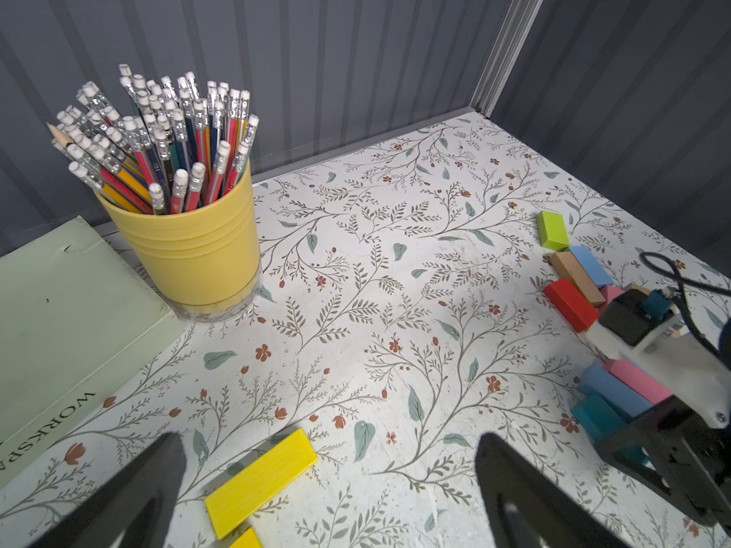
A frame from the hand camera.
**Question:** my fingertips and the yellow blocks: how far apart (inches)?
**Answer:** 8in

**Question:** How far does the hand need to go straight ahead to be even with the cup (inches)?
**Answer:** 6in

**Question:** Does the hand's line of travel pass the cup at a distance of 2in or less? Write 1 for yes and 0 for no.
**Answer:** 0

